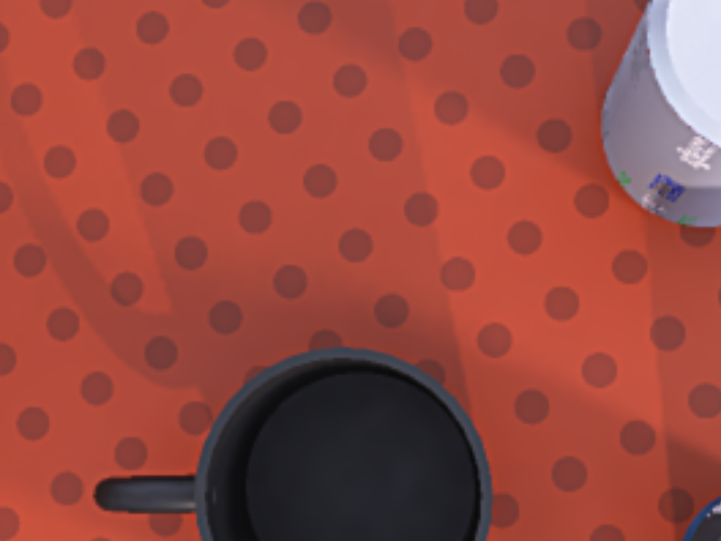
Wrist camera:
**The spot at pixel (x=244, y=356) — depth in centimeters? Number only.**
50.6

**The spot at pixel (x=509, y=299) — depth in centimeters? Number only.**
50.3

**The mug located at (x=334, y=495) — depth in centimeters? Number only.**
49.5

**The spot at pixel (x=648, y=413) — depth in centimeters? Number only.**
49.6

